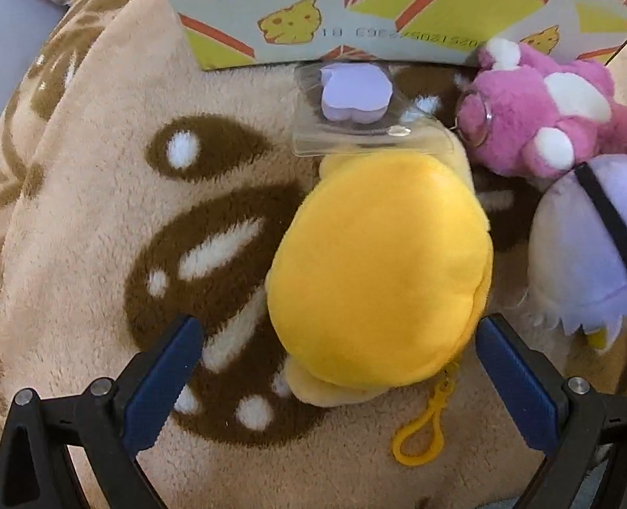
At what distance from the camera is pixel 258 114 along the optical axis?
14.0cm

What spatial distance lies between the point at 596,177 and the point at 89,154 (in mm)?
236

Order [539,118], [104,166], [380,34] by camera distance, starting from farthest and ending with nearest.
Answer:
1. [104,166]
2. [380,34]
3. [539,118]

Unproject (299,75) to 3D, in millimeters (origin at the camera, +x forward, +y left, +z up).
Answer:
(141, 8, 86)

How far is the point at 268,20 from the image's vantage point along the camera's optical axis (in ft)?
0.367

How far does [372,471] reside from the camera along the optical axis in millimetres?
126

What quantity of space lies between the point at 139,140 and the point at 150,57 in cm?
6.0

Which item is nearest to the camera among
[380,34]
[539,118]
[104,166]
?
[539,118]

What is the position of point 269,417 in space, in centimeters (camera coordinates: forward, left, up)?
(13.1, 2.0, -7.3)

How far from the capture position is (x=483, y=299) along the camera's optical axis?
0.342ft

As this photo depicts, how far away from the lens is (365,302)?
97mm

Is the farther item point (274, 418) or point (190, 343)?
point (274, 418)

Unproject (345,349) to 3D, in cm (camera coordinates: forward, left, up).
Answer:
(10.0, -1.0, -3.0)

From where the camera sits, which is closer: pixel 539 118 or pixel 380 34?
pixel 539 118

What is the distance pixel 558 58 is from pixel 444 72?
7.2 centimetres

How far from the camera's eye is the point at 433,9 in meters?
0.103

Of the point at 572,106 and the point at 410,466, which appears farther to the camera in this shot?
the point at 410,466

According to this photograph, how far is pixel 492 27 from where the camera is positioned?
0.107m

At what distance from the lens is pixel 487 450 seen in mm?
124

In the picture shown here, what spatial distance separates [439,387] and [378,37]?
161 mm

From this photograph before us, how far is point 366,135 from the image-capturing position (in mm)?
117

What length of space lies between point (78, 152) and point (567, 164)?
243mm

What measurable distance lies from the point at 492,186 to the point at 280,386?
136 mm
